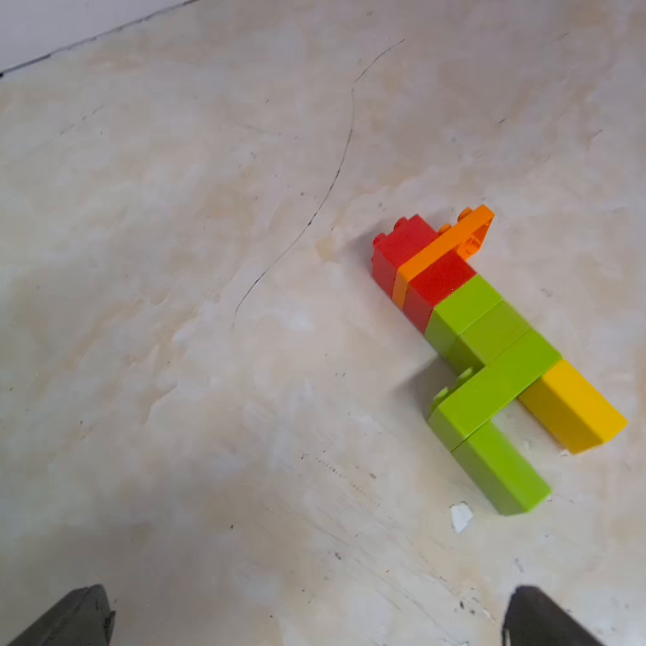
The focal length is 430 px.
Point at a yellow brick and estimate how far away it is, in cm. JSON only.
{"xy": [562, 400], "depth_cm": 20.5}
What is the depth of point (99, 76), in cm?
34.7
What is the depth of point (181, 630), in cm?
20.1
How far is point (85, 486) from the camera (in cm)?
22.6
